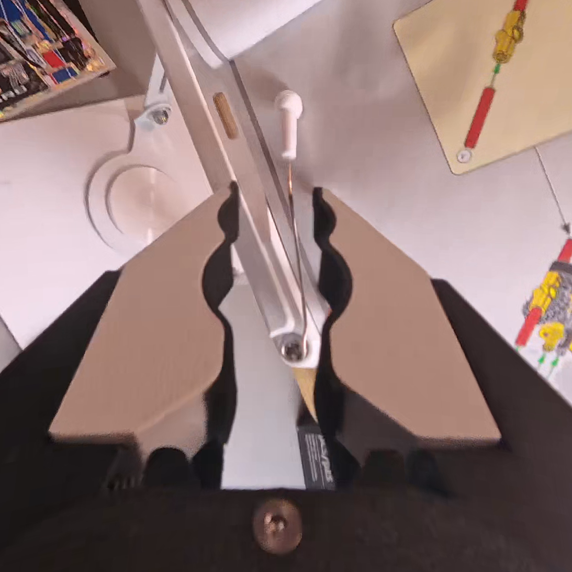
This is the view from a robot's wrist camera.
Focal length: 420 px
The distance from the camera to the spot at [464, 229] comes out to 14.1 cm.
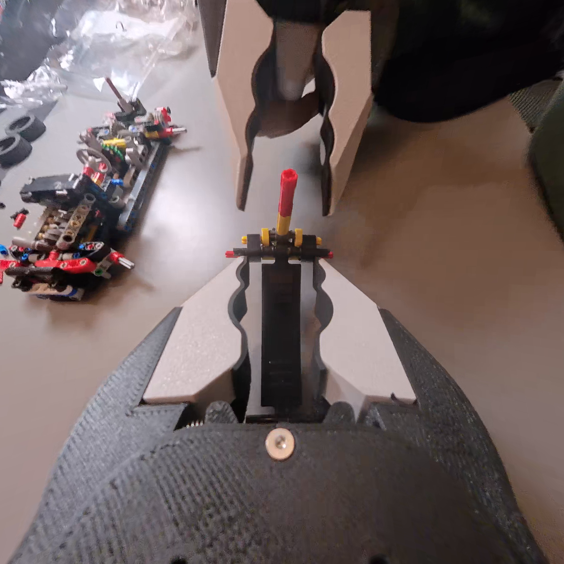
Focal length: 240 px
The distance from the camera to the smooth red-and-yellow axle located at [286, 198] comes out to 11.9 cm.
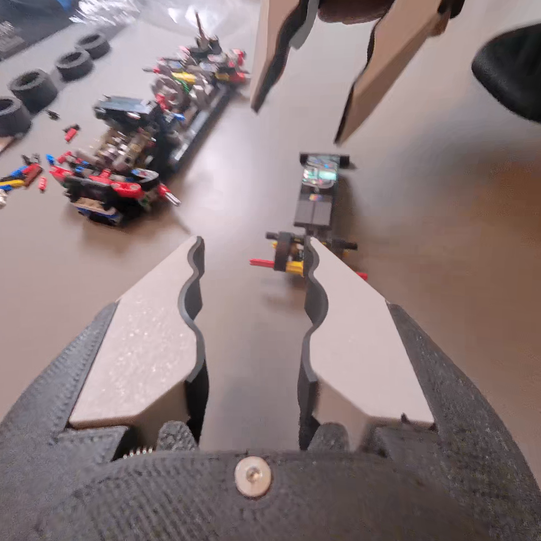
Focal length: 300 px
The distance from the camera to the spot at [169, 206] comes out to 24.2 cm.
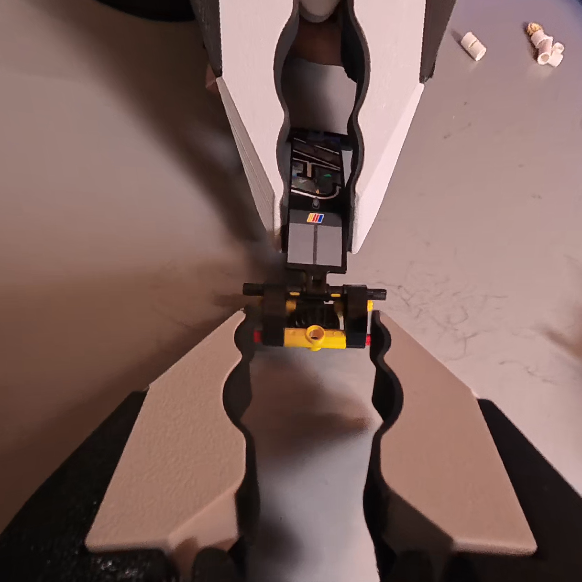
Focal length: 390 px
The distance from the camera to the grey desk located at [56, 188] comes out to 17.8 cm.
